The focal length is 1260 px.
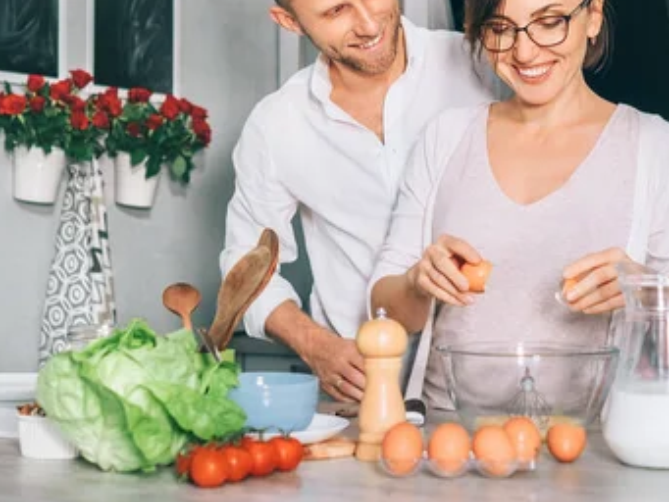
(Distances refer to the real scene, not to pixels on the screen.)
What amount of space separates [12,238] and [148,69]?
59 cm

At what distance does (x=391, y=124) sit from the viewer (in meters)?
2.27

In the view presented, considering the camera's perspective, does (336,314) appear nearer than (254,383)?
No

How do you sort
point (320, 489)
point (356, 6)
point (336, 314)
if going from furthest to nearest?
1. point (336, 314)
2. point (356, 6)
3. point (320, 489)

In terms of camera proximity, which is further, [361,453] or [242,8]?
[242,8]

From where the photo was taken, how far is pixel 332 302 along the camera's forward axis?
8.31 feet

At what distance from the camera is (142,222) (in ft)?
10.2

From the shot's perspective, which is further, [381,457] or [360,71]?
[360,71]

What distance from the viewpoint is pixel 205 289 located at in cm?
332

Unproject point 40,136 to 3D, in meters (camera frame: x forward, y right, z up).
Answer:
(2.67, -0.62, 0.24)

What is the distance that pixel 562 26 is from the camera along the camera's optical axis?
1729mm

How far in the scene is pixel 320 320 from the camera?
258cm

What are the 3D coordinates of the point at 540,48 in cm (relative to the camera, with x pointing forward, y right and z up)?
(174, 29, 28)

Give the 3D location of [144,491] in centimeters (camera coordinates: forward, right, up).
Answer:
(123, -18, -23)

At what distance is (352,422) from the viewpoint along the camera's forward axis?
167 cm

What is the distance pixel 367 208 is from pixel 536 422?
1038 millimetres

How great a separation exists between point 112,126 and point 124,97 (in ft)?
0.64

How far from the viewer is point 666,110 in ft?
10.1

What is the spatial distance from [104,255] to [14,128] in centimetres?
34

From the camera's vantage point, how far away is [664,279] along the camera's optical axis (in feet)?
4.15

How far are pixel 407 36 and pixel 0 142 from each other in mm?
955

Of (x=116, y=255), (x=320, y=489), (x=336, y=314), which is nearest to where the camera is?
(x=320, y=489)

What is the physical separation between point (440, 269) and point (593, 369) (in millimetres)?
247
